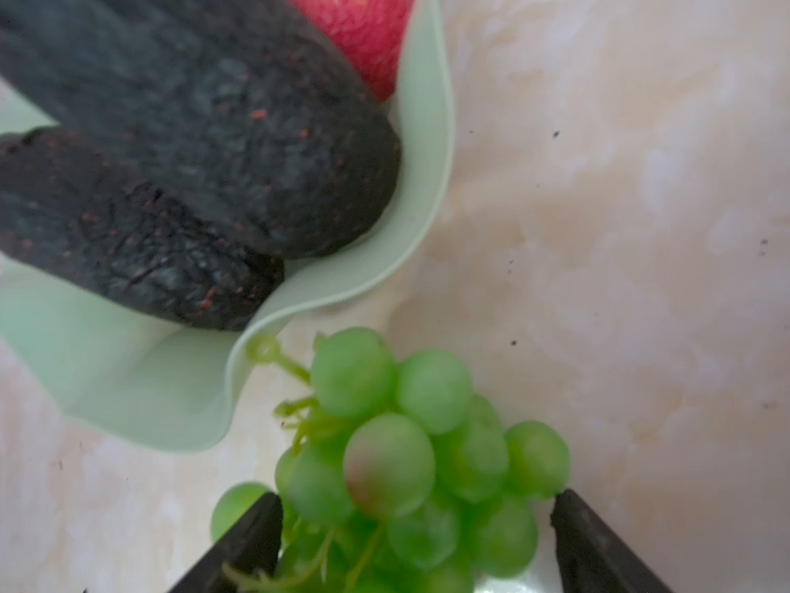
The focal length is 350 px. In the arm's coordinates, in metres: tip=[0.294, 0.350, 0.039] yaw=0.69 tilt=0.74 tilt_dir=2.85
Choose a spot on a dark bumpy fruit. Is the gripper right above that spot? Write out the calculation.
Dark bumpy fruit: pixel (60, 206)
Going straight down, the gripper lands at: (451, 478)
Gap right in the image: about -0.078 m
Gap up in the image: about 0.076 m
Image right, in the arm's axes = (cos(yaw), sin(yaw)) = (cos(0.69), sin(0.69)) = (0.771, 0.637)
Image up, in the arm's axes = (-sin(yaw), cos(yaw)) = (-0.637, 0.771)
Move = gap right * image right + gap up * image up = -0.078 * (0.771, 0.637) + 0.076 * (-0.637, 0.771) = (-0.109, 0.009) m
New position = tip + move = (0.294, 0.350) + (-0.109, 0.009) = (0.185, 0.359) m
Length of the move = sqrt((-0.109)^2 + 0.009^2) = 0.109 m
Lined up (within 0.02 m)? 0.109 >= 0.02, so no
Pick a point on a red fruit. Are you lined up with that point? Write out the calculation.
Red fruit: pixel (365, 26)
Going straight down, the gripper lands at: (451, 478)
Gap right in the image: about -0.004 m
Gap up in the image: about 0.120 m
Image right, in the arm's axes = (cos(yaw), sin(yaw)) = (cos(0.69), sin(0.69)) = (0.771, 0.637)
Image up, in the arm's axes = (-sin(yaw), cos(yaw)) = (-0.637, 0.771)
Move = gap right * image right + gap up * image up = -0.004 * (0.771, 0.637) + 0.120 * (-0.637, 0.771) = (-0.080, 0.090) m
New position = tip + move = (0.294, 0.350) + (-0.080, 0.090) = (0.214, 0.440) m
Length of the move = sqrt((-0.080)^2 + 0.090^2) = 0.120 m
Lined up (within 0.02 m)? 0.120 >= 0.02, so no
